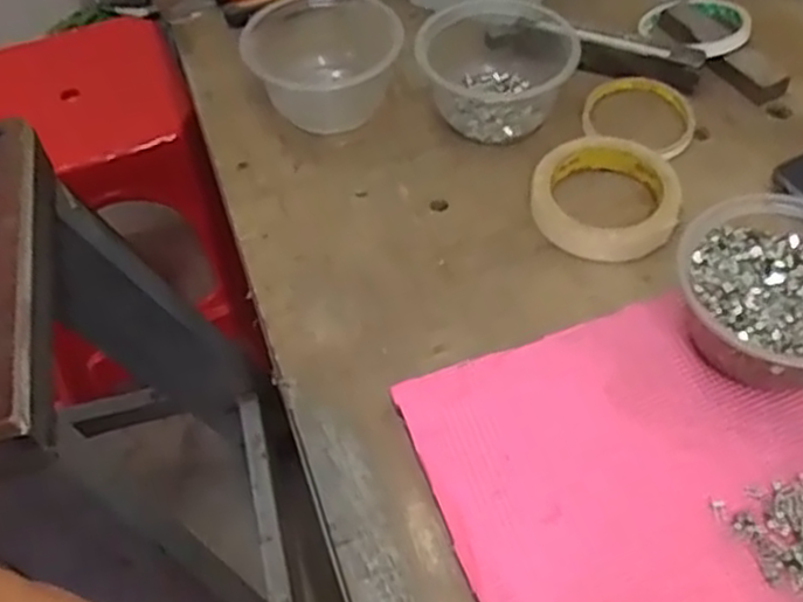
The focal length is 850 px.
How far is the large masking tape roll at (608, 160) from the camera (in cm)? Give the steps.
Edges: (530, 199), (681, 199)
Physical span ≈ 10.4 cm
Apparent span = 681 - 530 = 151 px
Depth = focal length × physical span / apparent span = 850 × 10.4 / 151 = 58.5 cm
